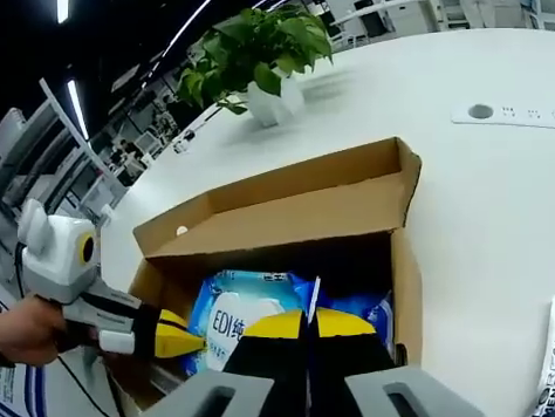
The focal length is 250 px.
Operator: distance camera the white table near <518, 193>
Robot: The white table near <518, 193> sits about 15.0 centimetres away.
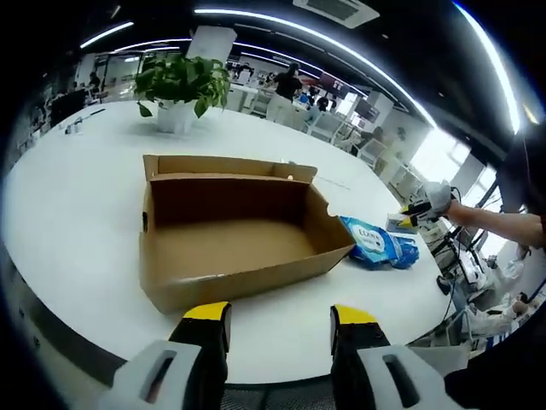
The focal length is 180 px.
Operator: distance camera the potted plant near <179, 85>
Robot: The potted plant near <179, 85> sits about 34.0 centimetres away.
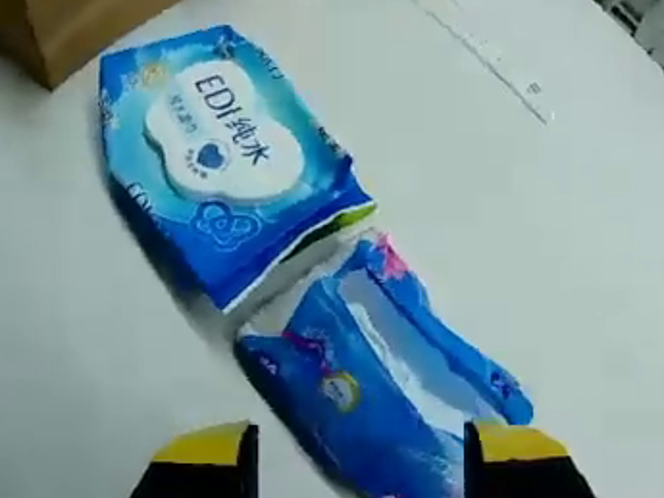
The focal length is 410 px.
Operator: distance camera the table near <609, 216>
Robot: The table near <609, 216> sits about 32.4 centimetres away.
